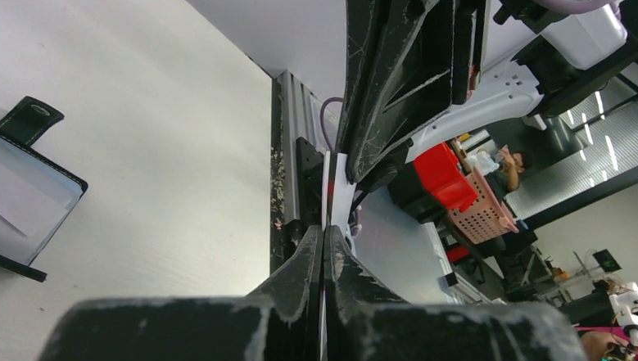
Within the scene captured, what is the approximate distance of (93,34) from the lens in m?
0.34

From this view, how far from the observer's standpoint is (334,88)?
2.524 ft

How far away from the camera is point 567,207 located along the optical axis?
3.19 meters

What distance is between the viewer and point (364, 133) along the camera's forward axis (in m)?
0.16

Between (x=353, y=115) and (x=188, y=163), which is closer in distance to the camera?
(x=353, y=115)

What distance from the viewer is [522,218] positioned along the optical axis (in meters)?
3.38

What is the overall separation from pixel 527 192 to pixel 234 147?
3.70 metres

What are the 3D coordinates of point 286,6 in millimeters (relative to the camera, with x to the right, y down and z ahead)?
(-58, -308, 629)

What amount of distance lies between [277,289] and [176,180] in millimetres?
275

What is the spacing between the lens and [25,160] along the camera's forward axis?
8.54 inches

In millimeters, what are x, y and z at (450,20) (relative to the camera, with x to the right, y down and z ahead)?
(64, -78, 171)

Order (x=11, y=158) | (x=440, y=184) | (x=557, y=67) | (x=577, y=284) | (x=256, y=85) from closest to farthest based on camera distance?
1. (x=11, y=158)
2. (x=557, y=67)
3. (x=256, y=85)
4. (x=440, y=184)
5. (x=577, y=284)

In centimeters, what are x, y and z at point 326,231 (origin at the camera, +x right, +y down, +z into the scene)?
(0.3, 1.9, 12.9)

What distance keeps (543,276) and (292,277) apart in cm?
388.5

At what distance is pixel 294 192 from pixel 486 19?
328 millimetres

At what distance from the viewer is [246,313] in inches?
1.27

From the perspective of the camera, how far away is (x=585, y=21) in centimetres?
34.6

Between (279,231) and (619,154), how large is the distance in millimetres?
3869

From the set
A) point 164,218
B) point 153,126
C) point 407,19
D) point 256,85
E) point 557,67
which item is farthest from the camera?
point 256,85

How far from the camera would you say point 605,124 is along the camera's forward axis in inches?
128.27

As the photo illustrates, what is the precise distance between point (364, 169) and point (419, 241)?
2.256 feet

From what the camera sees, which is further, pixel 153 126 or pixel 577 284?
pixel 577 284

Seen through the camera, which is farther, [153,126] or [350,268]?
[153,126]
